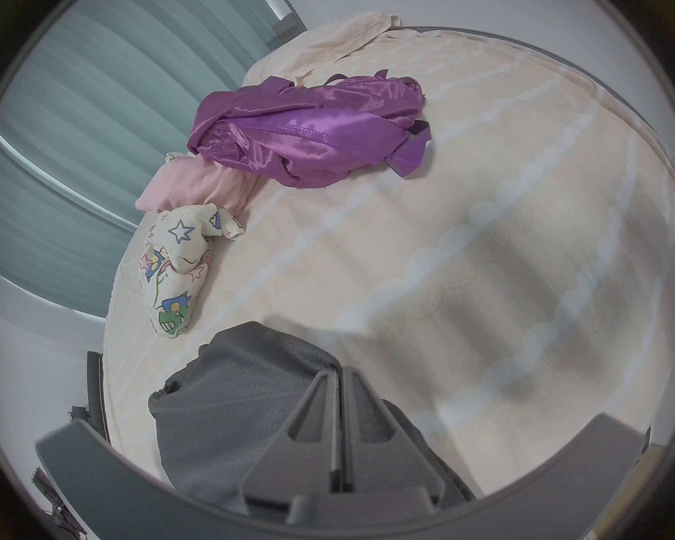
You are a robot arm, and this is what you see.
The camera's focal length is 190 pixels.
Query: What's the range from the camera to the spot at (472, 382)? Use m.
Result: 0.079
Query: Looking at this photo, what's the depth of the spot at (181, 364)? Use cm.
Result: 17.9
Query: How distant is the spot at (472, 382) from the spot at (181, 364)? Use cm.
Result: 29.2
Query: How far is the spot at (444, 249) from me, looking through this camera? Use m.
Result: 0.109
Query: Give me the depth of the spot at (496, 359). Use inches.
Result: 3.0
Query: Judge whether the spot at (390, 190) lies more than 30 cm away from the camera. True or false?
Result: false
